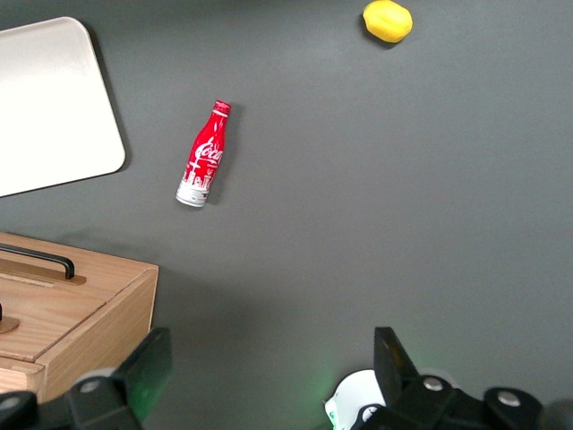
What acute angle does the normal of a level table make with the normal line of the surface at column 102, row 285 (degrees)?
89 deg
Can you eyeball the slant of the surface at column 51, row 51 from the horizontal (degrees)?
0 deg
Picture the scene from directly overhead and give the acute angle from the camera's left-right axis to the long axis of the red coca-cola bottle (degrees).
70 deg
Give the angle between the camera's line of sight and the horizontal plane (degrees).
80 deg
